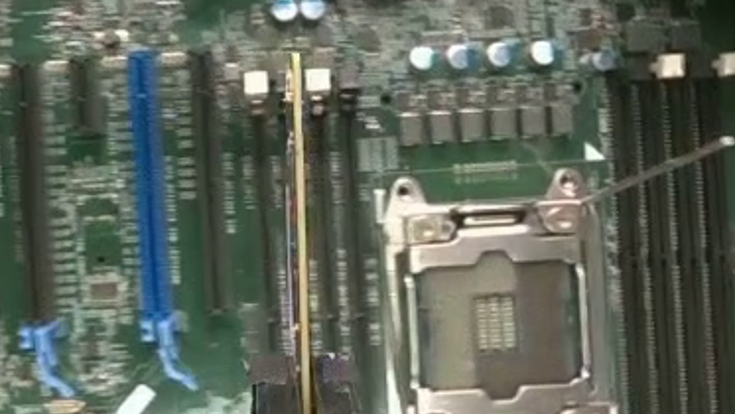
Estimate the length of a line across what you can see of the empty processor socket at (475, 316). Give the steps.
Actual span: about 7.7 cm
Edges: (385, 316), (607, 316)
Span in pixels = 607 - 385 = 222 px
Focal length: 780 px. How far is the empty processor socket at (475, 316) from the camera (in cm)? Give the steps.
Depth = focal length * actual span / span in pixels = 780 * 7.7 / 222 = 27.1 cm
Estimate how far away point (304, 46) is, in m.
0.27
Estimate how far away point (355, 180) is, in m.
0.27
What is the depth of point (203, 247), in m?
0.27
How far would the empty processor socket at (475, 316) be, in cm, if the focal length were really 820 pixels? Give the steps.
Depth = focal length * actual span / span in pixels = 820 * 7.7 / 222 = 28.4 cm
